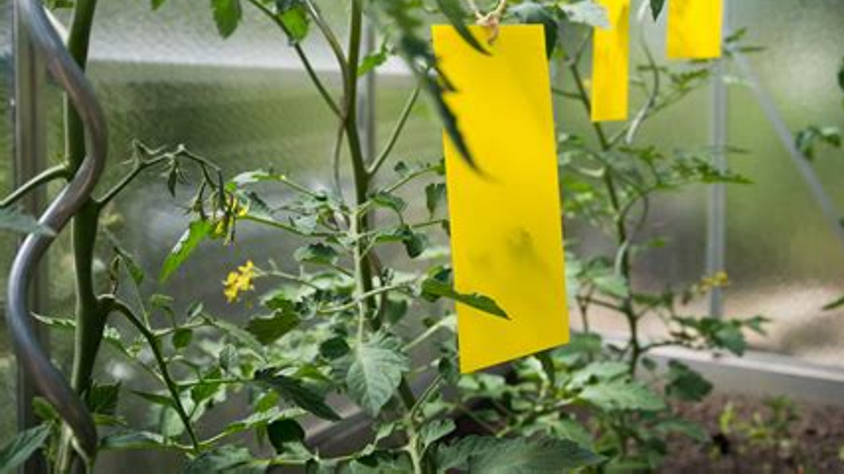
Question: Looking at this photo, what's the depth of the green stem at [159, 362]? Give it in cm.
Answer: 90 centimeters

Question: Let me know the depth of the metal support rod at [718, 115]. Give it in cm.
Answer: 235 centimeters

Question: how far is it the yellow plastic card at [505, 194] to the spot at pixel [501, 234]
Give it in cm.
Answer: 3 centimeters

Question: Estimate how far from the lens the yellow plastic card at [505, 194] is. Give it in cm.
Answer: 94 centimeters

Question: How far away from the viewer does the spot at pixel [730, 196] sit? Give it in cm.
Answer: 235 centimeters

Question: which one closer to camera, the spot at pixel [801, 76] or the spot at pixel [501, 234]?
Answer: The spot at pixel [501, 234]

